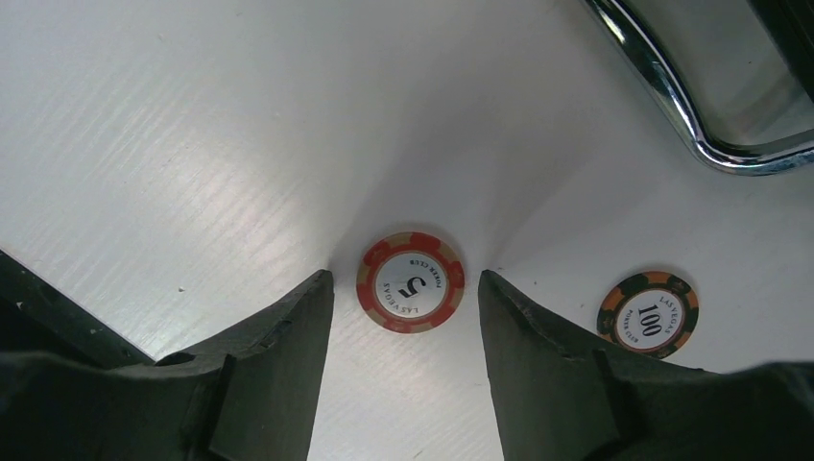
How wide do my fingers need to spread to hold the red-and-white poker chip? Tell me briefly.
Around 40 millimetres across.

How far is the red-and-white poker chip from where the picture was taken? Answer in a sentence.
The camera is 153 millimetres from the red-and-white poker chip.

i need the depth for the metal handle
Answer in a sentence.
It's 131 millimetres away.

